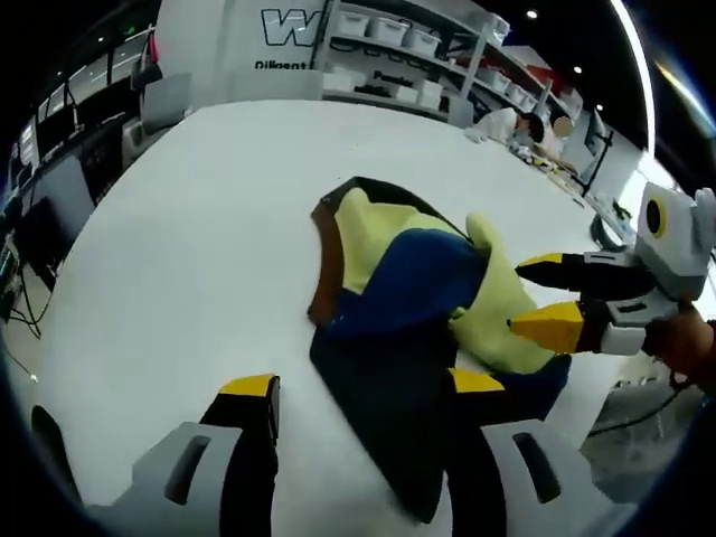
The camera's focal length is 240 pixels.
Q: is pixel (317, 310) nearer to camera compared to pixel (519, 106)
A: Yes
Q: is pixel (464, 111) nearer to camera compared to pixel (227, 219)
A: No
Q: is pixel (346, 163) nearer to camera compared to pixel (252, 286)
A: No
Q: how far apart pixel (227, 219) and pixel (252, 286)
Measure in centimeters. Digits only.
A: 9.4
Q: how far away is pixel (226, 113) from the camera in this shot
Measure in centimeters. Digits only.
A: 52.2
